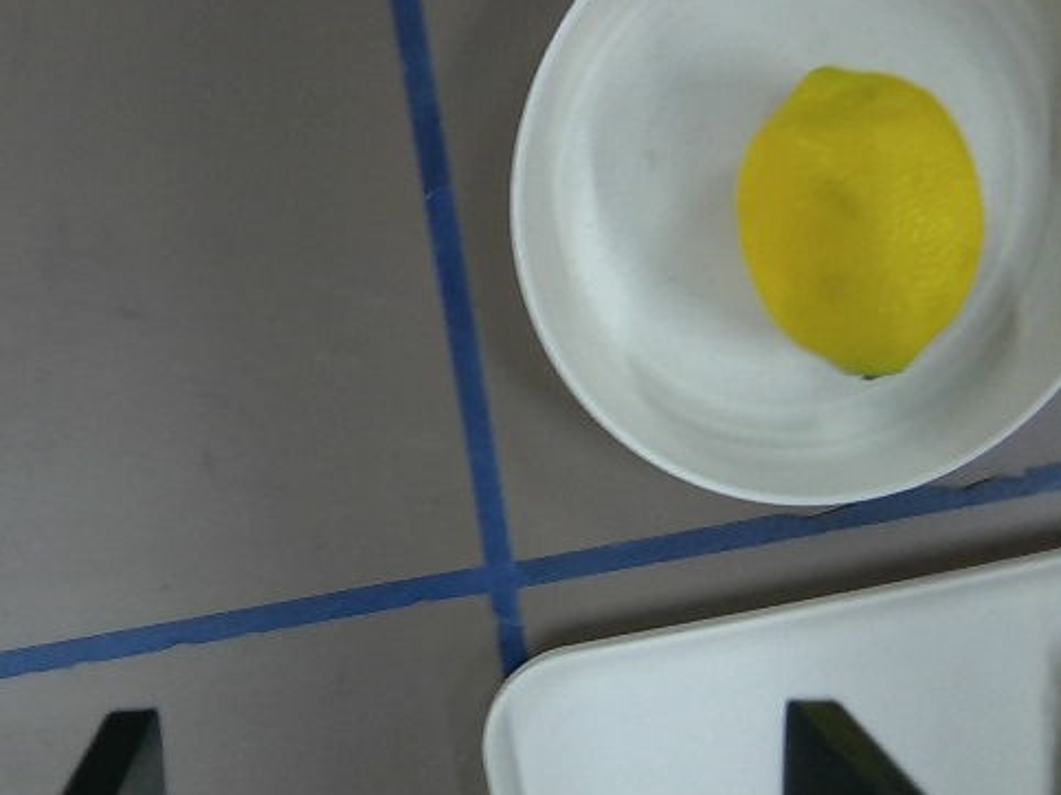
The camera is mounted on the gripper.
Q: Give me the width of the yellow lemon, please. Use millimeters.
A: about 73 mm
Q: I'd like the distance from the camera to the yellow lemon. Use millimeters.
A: about 274 mm
